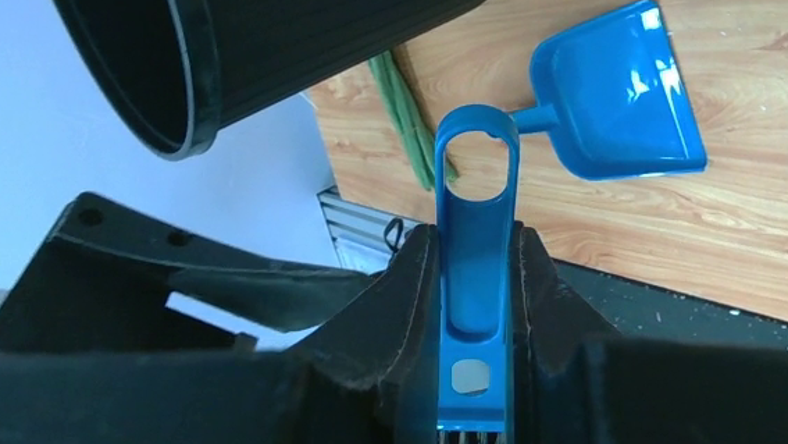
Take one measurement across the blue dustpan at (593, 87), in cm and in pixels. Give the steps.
Physical span ≈ 12.3 cm
Edge pixels: (574, 26), (623, 177)
Span in the image = √((623 − 574)² + (177 − 26)²) = 159 px
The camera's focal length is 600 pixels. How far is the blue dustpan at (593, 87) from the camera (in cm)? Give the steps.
Depth = focal length × physical span / span in the image = 600 × 12.3 / 159 = 46.4 cm
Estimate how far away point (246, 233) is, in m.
0.817
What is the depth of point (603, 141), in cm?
47.4
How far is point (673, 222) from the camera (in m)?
0.460
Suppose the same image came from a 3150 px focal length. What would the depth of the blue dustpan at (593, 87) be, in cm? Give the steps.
Depth = focal length × physical span / span in the image = 3150 × 12.3 / 159 = 243.7 cm
